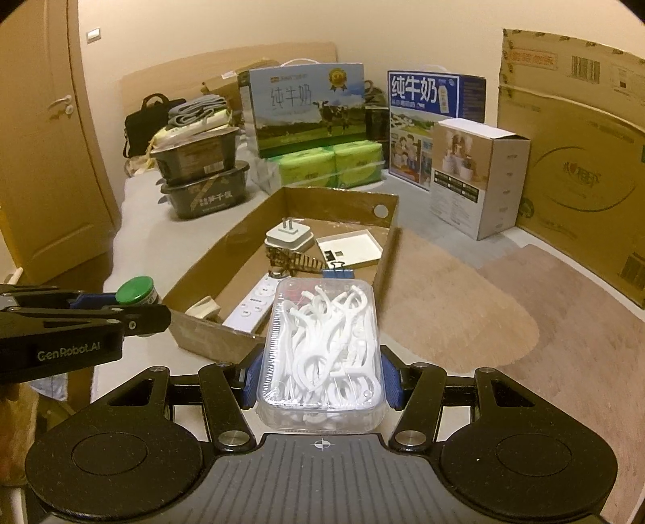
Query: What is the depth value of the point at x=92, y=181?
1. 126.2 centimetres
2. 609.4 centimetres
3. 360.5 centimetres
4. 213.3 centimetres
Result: 1. 126.2 centimetres
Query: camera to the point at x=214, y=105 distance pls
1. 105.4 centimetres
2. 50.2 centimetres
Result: 1. 105.4 centimetres
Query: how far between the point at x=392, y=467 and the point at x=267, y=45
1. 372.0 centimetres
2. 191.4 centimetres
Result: 2. 191.4 centimetres
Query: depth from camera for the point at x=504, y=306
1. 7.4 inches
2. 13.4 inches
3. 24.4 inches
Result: 2. 13.4 inches
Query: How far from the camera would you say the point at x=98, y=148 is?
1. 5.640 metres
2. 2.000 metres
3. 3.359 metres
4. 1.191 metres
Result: 4. 1.191 metres
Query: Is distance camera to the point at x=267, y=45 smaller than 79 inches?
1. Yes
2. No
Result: 1. Yes
